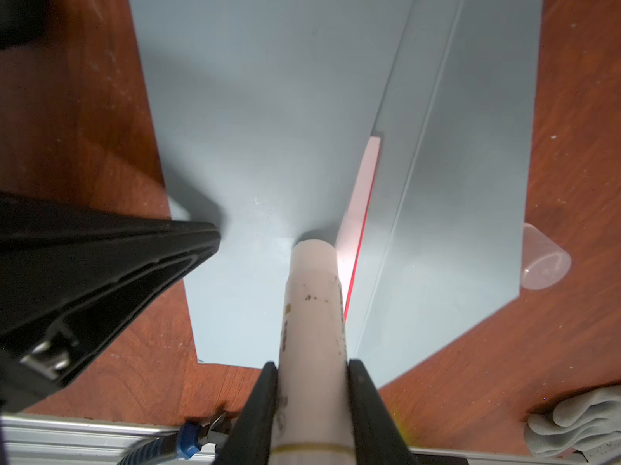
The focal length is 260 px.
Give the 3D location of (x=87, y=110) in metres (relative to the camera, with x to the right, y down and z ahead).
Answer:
(-0.087, -0.045, 0.102)

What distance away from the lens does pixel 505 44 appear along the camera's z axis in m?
0.10

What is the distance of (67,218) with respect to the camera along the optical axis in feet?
0.28

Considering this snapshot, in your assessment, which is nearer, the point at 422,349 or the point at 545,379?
the point at 422,349

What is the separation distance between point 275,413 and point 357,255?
9.2 centimetres

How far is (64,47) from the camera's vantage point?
0.09 m

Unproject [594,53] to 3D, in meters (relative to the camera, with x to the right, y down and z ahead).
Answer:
(0.113, -0.067, 0.102)

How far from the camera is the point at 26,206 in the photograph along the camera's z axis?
7.9cm

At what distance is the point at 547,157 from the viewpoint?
0.12 m

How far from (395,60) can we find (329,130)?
0.04 metres

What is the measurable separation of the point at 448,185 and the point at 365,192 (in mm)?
42

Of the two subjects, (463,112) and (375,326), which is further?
(375,326)

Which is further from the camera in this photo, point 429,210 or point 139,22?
point 429,210

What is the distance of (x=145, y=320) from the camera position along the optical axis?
0.17m

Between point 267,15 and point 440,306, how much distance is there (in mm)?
181

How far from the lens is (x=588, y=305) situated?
0.19 metres

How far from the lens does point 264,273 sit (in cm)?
15.2

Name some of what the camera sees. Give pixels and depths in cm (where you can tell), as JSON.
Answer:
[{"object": "letter", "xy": [361, 193], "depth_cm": 12.7}, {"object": "white glue stick", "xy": [311, 305], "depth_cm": 9.7}, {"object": "clear cap", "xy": [544, 261]}, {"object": "envelope", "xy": [278, 121], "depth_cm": 10.7}]
